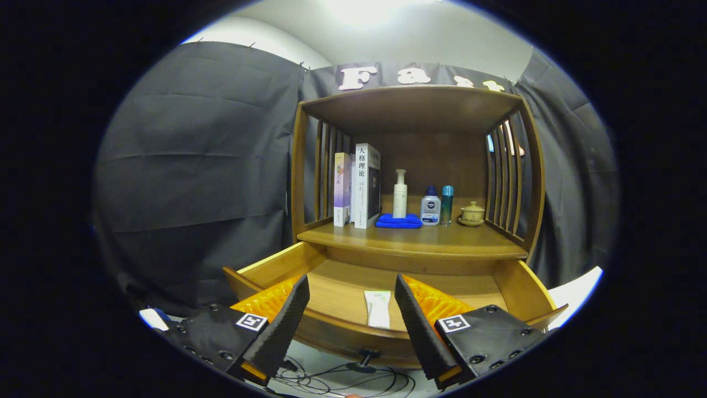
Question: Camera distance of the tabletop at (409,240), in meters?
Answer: 0.388

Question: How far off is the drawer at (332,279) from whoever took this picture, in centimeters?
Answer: 39.7

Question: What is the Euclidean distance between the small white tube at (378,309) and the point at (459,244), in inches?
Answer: 9.0

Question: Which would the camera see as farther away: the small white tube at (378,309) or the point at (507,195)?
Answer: point at (507,195)

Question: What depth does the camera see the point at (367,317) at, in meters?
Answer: 0.262

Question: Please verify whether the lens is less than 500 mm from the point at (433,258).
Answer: yes

